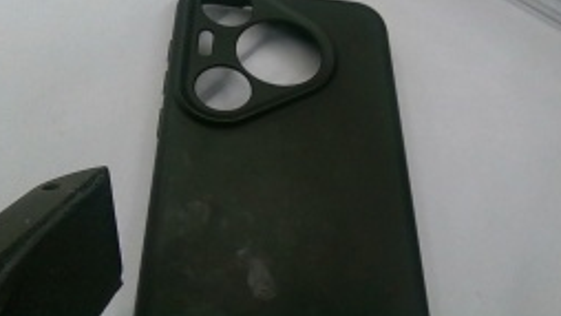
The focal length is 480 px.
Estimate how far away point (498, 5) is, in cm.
21.3
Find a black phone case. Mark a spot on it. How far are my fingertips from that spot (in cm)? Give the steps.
Where the fingertips would meet: at (345, 185), depth ≈ 11.2 cm
Black phone case: at (277, 244), depth ≈ 13.1 cm
Ahead = object depth - fingertip depth = 13.1 - 11.2 = 1.9 cm
Right of the fingertips ≈ -1.7 cm
Down from the fingertips ≈ 1.6 cm
Straight-line distance = √(ahead² + right² + down²) = √(1.9² + (-1.7)² + 1.6²) = 3.0 cm
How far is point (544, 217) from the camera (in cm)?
16.4
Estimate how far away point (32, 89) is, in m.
0.151
